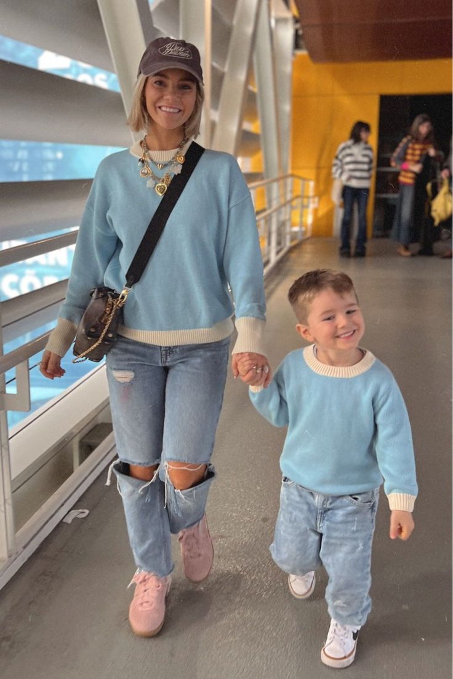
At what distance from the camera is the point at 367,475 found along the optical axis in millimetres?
1306

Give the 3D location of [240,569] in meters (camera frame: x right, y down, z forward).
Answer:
(0.03, 0.57, 1.61)

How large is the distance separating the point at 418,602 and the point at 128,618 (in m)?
0.67

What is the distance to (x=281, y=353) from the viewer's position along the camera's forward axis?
1882 mm

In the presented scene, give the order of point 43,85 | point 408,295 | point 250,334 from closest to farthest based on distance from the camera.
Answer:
point 250,334
point 43,85
point 408,295

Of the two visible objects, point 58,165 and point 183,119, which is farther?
point 58,165

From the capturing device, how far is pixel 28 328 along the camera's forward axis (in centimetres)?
176

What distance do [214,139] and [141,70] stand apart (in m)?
1.93

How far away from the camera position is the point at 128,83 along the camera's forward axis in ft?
6.00

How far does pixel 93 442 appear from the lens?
2.15 metres

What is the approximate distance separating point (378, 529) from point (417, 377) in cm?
98

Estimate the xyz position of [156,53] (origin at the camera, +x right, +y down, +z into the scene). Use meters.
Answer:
(-0.12, -0.51, 1.16)

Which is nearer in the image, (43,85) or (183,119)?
(183,119)

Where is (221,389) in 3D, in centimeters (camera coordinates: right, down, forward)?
(-1, 11, 137)

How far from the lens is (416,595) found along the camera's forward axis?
5.05 ft

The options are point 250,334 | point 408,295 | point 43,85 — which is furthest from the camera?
point 408,295

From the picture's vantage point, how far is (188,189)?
1.20 m

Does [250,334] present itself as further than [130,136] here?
No

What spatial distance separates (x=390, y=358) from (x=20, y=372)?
1.54m

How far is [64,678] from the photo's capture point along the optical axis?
1279mm

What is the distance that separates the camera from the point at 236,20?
226cm

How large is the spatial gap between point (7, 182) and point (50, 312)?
1.25ft

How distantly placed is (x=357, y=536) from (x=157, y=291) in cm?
63
